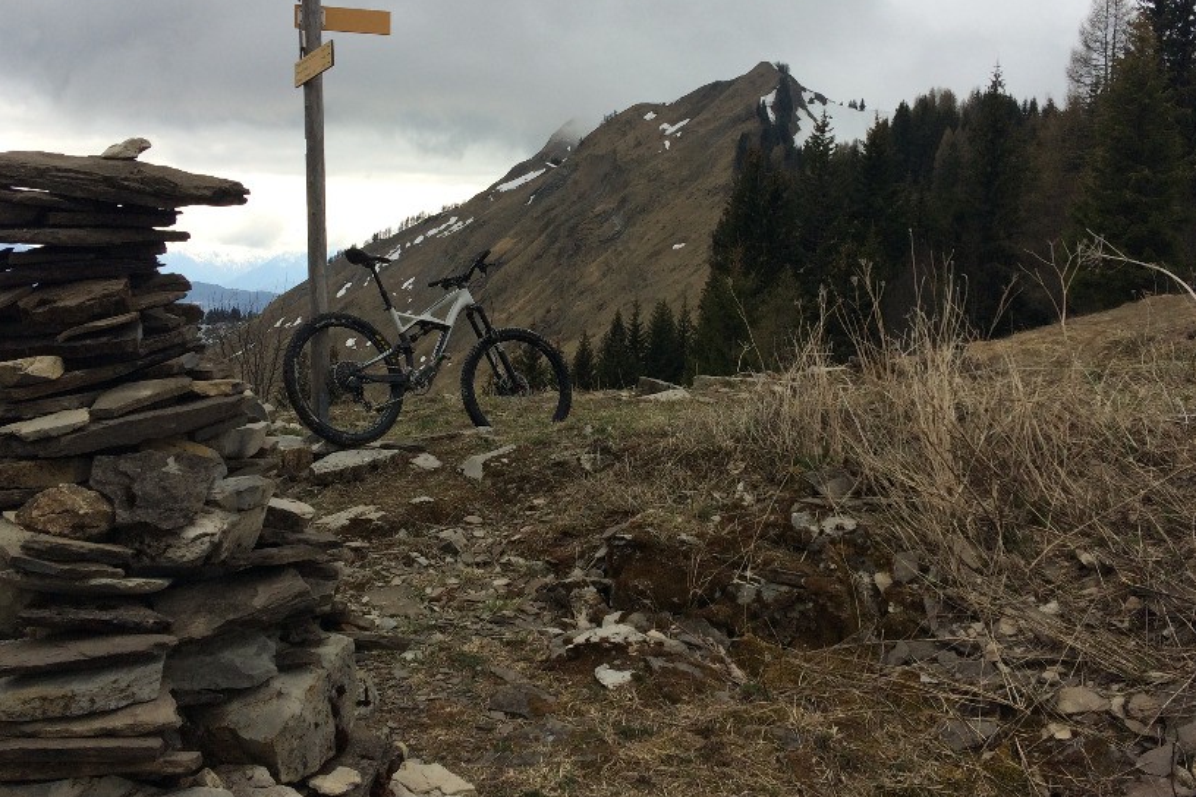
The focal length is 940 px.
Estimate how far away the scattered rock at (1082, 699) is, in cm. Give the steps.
Edge pixels: (1055, 707), (1110, 701)
True size ≈ 21.9 cm
Apparent size = √((1110 - 1055)² + (707 - 701)²) = 55 px
Depth = focal length × true size / apparent size = 940 × 21.9 / 55 = 374.3 cm
